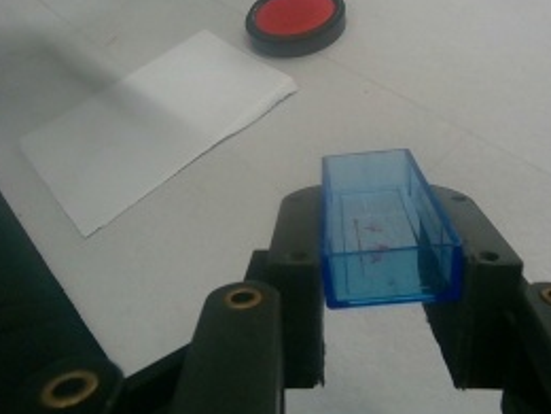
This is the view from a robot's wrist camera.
Prompt: What's the range from the camera to the point at (327, 240)?
A: 6 cm
B: 13 cm
C: 8 cm
Response: C

Prompt: Camera-to-point at (51, 113) range?
A: 13 cm
B: 20 cm
C: 32 cm
Response: C

Prompt: What depth does the camera see the point at (503, 49) at?
A: 11 cm
B: 17 cm
C: 7 cm
D: 26 cm
Response: D

Prompt: Depth reading at the point at (418, 279)?
A: 8 cm
B: 48 cm
C: 14 cm
D: 26 cm
Response: A

Prompt: What's the camera's distance to the point at (138, 255)?
A: 24 cm
B: 16 cm
C: 11 cm
Response: A

Prompt: Find the distance between the point at (399, 58) and the camera.
A: 28 cm
B: 8 cm
C: 15 cm
Response: A

